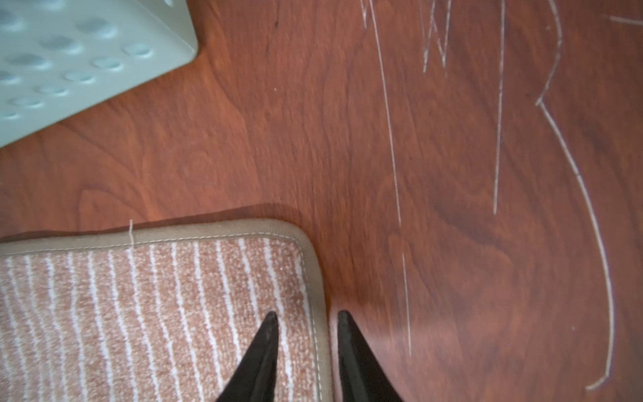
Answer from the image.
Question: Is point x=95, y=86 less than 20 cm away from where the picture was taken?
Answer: yes

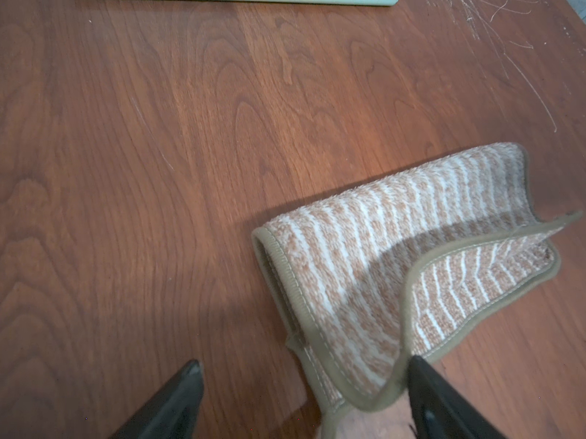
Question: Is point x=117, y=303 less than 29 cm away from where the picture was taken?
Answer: yes

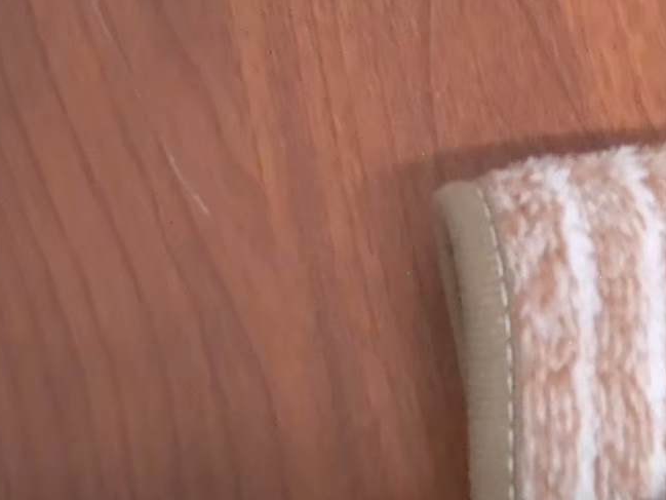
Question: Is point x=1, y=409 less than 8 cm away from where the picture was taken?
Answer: no

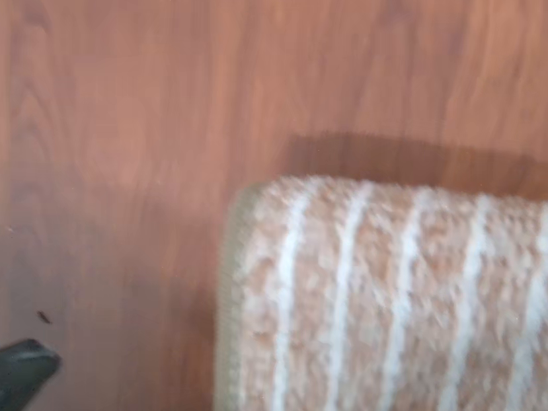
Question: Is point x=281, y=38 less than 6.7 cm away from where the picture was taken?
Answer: no

